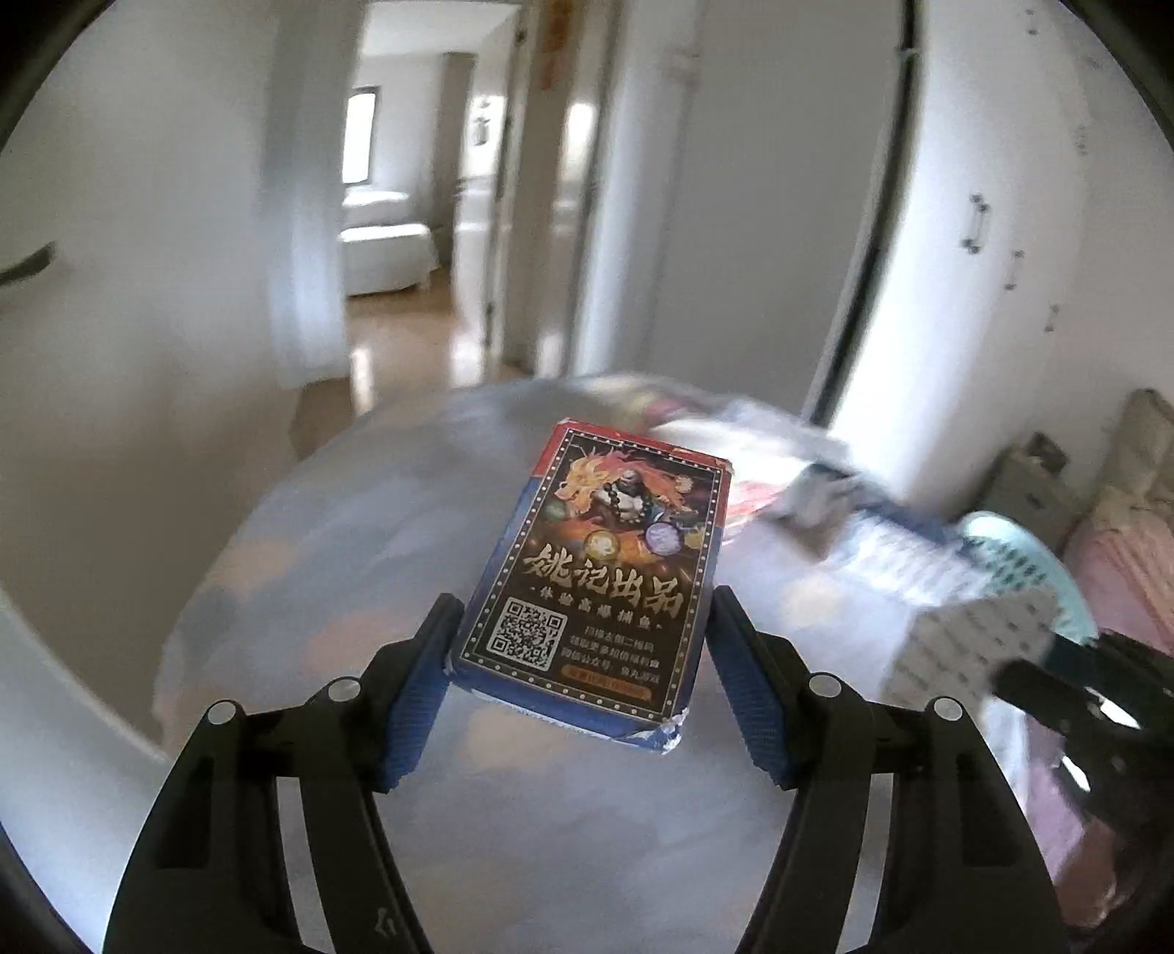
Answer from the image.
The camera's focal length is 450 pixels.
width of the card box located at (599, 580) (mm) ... 58
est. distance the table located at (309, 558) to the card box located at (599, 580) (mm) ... 210
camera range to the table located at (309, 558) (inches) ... 9.2
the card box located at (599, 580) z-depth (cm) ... 11.3
